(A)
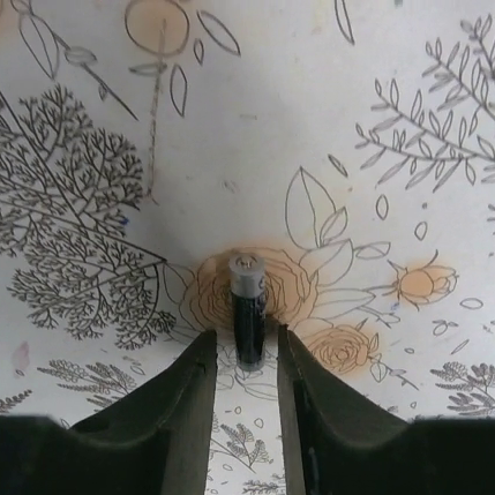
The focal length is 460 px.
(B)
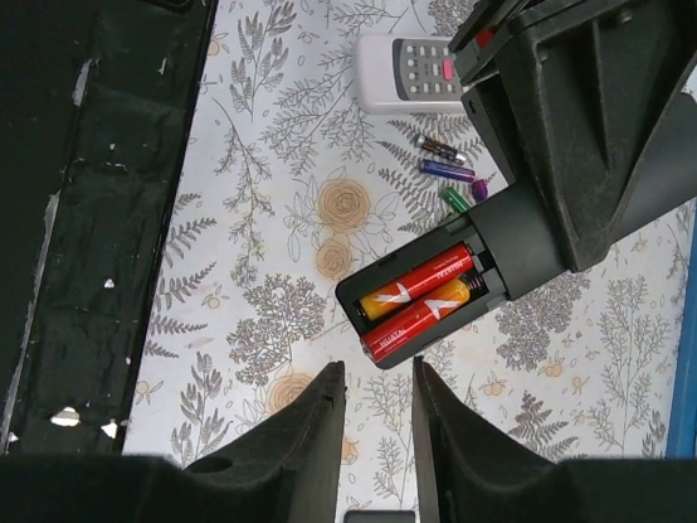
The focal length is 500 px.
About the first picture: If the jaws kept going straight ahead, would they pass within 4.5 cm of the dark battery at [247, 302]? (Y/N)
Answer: Y.
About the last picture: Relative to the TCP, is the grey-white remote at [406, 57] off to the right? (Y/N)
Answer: Y.
